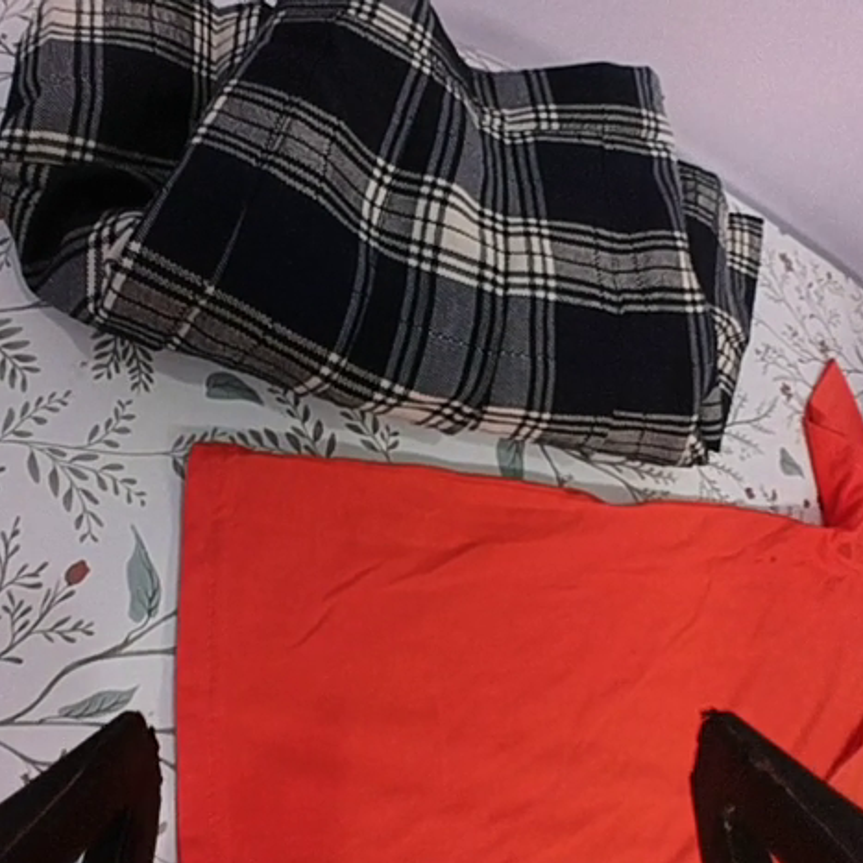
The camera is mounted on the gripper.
[request] Does the orange cloth near (x=451, y=675) lie to the right of the claw here?
[reply] yep
[request] With the gripper not moving, is it right or left that the black-and-white plaid cloth garment near (x=291, y=194) must go in the image to align with it?
[reply] right
[request] Moving 20 cm along the pointing direction, do the gripper's fingertips overshoot the orange cloth near (x=451, y=675)?
[reply] yep
